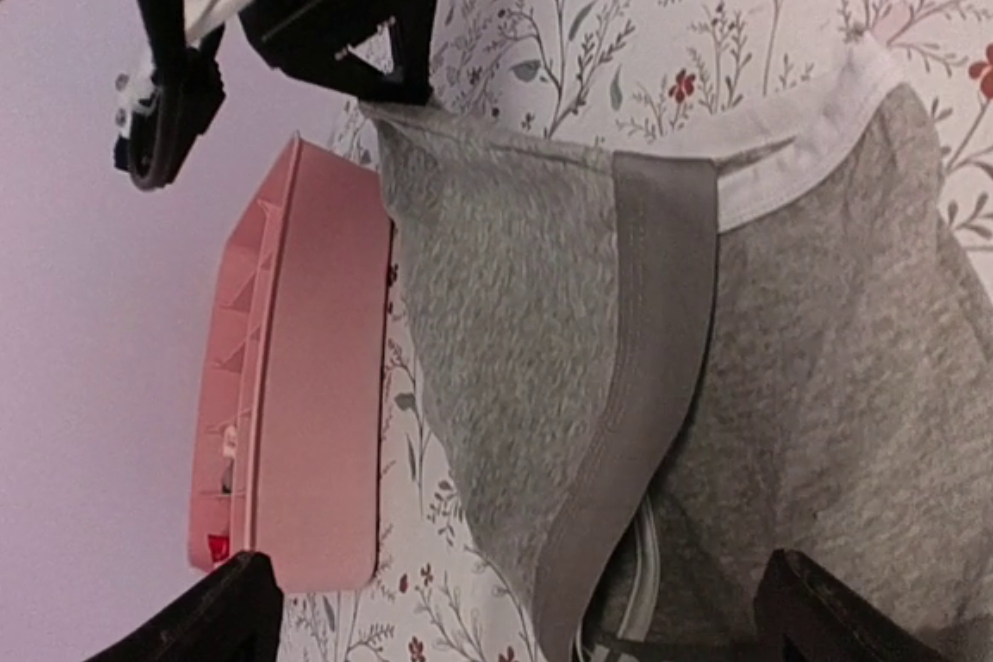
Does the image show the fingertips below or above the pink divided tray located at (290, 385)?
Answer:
Below.
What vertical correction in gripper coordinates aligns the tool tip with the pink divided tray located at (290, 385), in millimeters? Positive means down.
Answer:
+93
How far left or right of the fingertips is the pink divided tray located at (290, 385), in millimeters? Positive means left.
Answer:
+129
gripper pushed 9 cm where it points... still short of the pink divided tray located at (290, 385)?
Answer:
Yes.
